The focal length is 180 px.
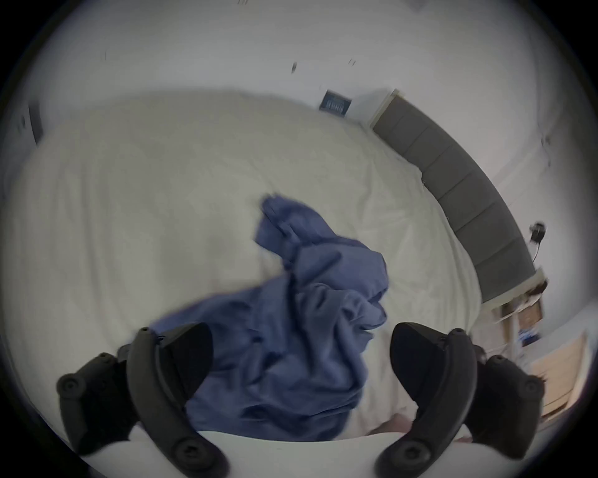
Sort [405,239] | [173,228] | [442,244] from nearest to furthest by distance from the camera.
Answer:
[173,228]
[405,239]
[442,244]

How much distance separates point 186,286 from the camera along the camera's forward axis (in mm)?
203

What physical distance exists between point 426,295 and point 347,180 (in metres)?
0.372

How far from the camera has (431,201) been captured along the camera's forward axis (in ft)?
1.966

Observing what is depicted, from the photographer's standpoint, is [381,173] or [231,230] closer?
[231,230]

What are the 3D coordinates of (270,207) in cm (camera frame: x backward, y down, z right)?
(-31.4, -5.8, -5.3)

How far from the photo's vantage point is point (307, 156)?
44.8cm

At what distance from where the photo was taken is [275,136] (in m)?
0.453

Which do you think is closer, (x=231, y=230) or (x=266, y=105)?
(x=231, y=230)

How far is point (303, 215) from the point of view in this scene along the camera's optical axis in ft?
1.039

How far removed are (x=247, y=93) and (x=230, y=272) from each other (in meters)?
0.827

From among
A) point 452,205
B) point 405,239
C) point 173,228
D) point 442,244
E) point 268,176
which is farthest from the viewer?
point 452,205

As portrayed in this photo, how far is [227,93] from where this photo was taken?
0.559m

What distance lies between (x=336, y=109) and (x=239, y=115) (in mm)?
636

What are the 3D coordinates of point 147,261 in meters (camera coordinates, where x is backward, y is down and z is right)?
(-0.191, 0.031, -0.217)

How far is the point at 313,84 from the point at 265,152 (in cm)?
64.8

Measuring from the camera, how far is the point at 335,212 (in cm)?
37.2

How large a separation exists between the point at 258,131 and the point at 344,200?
0.314 metres

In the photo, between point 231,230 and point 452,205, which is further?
point 452,205

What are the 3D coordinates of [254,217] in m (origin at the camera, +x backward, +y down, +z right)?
(-0.294, -0.037, -0.076)

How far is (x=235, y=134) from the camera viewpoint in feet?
1.290

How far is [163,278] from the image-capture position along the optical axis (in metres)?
0.193

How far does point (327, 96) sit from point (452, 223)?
880 millimetres
